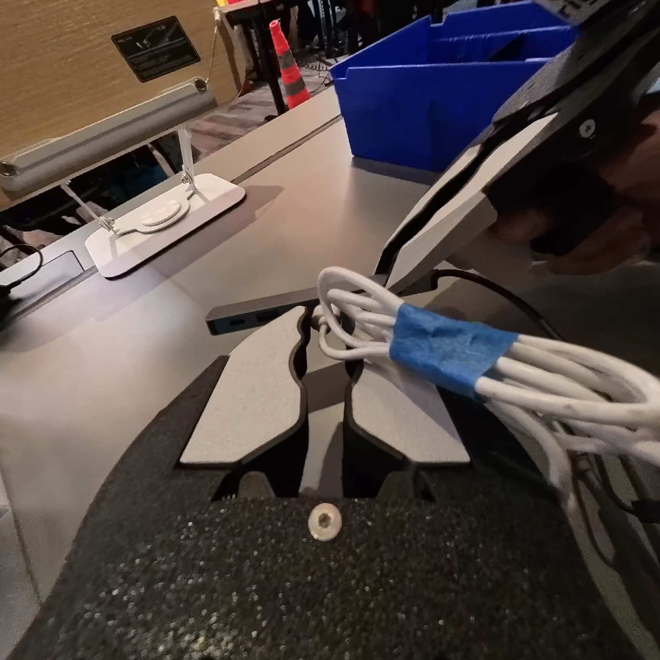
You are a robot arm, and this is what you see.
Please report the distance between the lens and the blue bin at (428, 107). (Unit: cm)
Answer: approximately 29.0cm
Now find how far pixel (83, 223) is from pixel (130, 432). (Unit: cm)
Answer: approximately 181.2cm
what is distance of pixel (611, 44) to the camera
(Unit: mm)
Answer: approximately 109mm
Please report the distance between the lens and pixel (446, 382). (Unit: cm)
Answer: approximately 6.0cm
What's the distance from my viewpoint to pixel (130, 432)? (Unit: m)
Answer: approximately 0.214m
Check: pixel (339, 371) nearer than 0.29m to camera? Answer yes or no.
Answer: yes
